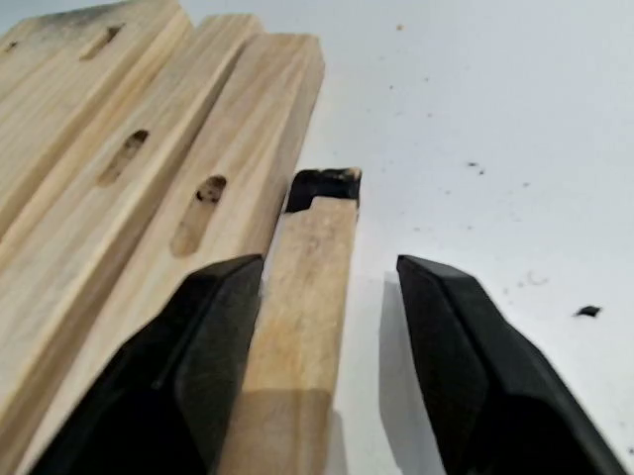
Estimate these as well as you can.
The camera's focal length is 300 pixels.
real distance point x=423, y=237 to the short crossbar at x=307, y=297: 4.8 cm
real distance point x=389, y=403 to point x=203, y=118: 13.6 cm
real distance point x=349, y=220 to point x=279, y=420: 6.5 cm
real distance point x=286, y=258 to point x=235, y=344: 3.4 cm
